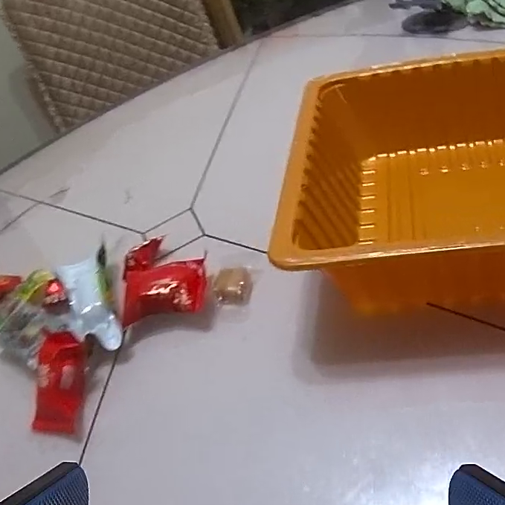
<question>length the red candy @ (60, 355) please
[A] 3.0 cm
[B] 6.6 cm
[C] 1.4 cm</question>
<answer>B</answer>
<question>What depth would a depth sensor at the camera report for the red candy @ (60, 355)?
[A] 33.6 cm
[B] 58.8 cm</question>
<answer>A</answer>
